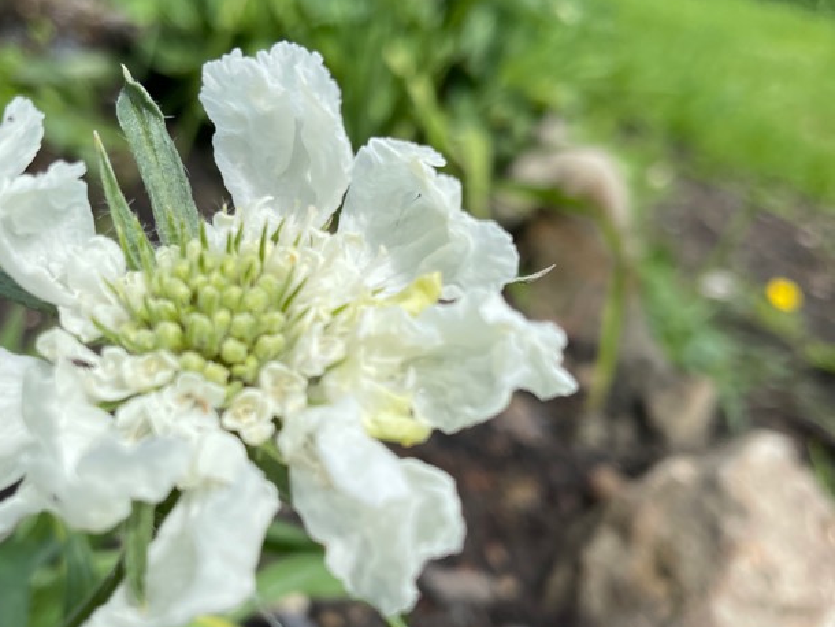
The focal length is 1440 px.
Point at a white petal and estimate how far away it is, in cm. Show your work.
Position in the image: (370, 507)
Opposite edges: (299, 414), (416, 597)
Span in pixels = sqrt((416 - 299)^2 + (597 - 414)^2) = 217 px
True span: about 2.0 cm
Depth = focal length * true span / span in pixels = 1440 * 2.0 / 217 = 13.3 cm
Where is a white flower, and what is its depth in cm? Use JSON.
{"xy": [226, 355], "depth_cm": 13.9}
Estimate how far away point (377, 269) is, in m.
0.15
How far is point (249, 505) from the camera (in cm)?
13.0
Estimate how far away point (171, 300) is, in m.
0.14
